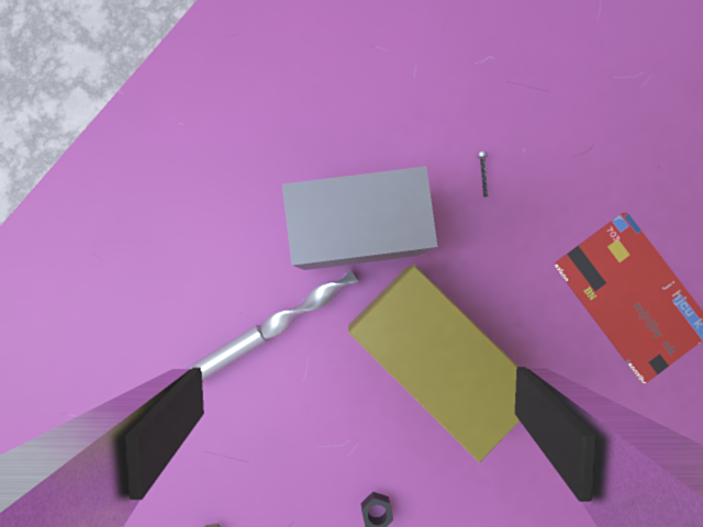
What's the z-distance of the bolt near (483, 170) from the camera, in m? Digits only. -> 0.259
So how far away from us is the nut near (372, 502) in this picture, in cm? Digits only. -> 24.4
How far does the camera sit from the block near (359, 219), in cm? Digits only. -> 20.4
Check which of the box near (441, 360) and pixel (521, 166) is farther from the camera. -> pixel (521, 166)
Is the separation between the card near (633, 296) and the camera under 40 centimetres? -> yes
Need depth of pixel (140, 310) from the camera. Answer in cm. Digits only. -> 25.8
